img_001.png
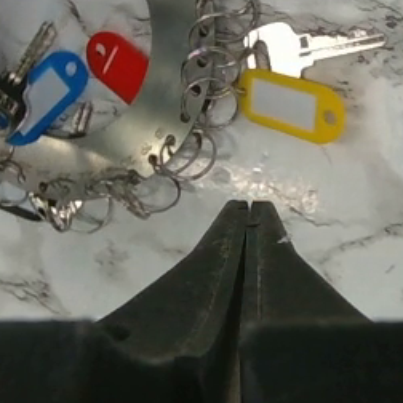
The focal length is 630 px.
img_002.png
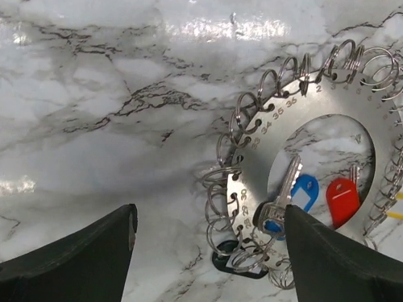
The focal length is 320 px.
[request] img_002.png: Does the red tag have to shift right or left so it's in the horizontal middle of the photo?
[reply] Left
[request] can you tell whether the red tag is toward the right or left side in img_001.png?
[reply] Left
